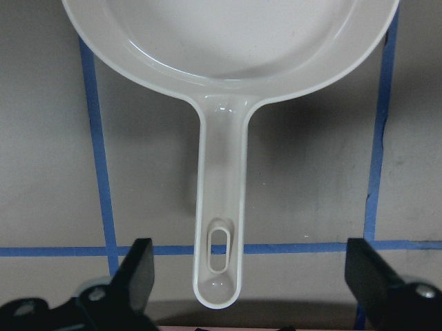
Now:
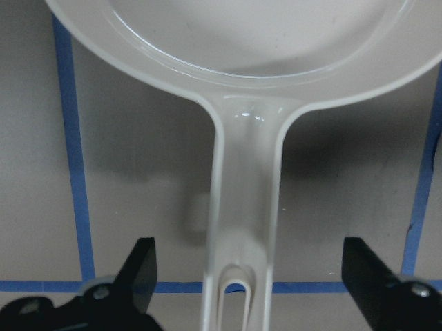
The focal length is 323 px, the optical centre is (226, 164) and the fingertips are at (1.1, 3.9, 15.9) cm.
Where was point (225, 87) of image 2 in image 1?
[207, 89]
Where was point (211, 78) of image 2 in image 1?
[199, 82]
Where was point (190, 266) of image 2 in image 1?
[189, 232]
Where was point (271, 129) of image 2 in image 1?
[239, 119]
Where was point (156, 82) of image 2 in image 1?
[157, 86]
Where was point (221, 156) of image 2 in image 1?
[204, 143]
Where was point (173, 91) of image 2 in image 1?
[168, 93]
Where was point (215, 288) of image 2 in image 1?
[204, 235]
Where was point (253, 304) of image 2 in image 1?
[232, 247]
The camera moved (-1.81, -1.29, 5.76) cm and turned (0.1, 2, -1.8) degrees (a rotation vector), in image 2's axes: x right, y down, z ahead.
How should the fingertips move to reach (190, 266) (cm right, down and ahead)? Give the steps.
Match in image 1: (189, 232)
Lens distortion: small
Without the rotation = (189, 232) rotated by (-0.1, -2, 1.8) degrees = (175, 232)
Shift in y = 232 − 266 = -34 px
Pixels from centre = 232 − 164 = 68 px
Depth = (focal length × move down − pixels from centre × move ahead) ÷ shift = (323 × (-1.29) − 68 × 5.76) ÷ (-34) = (-416.67 − 391.68) ÷ (-34) = -808.35 ÷ (-34) = 23.8 cm
Right of the camera = (x − centre x) × depth ÷ focal length = (190 − 226) × 23.8 ÷ 323 = -2.7 cm
Down from the camera = (y − centre y) × depth ÷ focal length = (266 − 164) × 23.8 ÷ 323 = 7.5 cm
From the fingertips = (right, down, depth) − fingertips = (-2.7, 7.5, 23.8) − (1.1, 3.9, 15.9) = (-3.8, 3.6, 7.9) cm
Between the fingers? no
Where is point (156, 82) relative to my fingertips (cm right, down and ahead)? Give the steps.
Match in image 1: (157, 86)
Lens distortion: small
Without the rotation = (157, 86) rotated by (-0.1, -2, 1.8) degrees = (148, 84)
Shift in x = 148 − 156 = -8 px, too small to triangulate
Depth by eye ≈ 16.1 cm
Right of the camera = (x − centre x) × depth ÷ focal length = (156 − 226) × 16.1 ÷ 323 = -3.5 cm
Down from the camera = (y − centre y) × depth ÷ focal length = (82 − 164) × 16.1 ÷ 323 = -4.1 cm
From the fingertips = (right, down, depth) − fingertips = (-3.5, -4.1, 16.1) − (1.1, 3.9, 15.9) = (-4.6, -8.0, 0.2) cm
Between the fingers? no
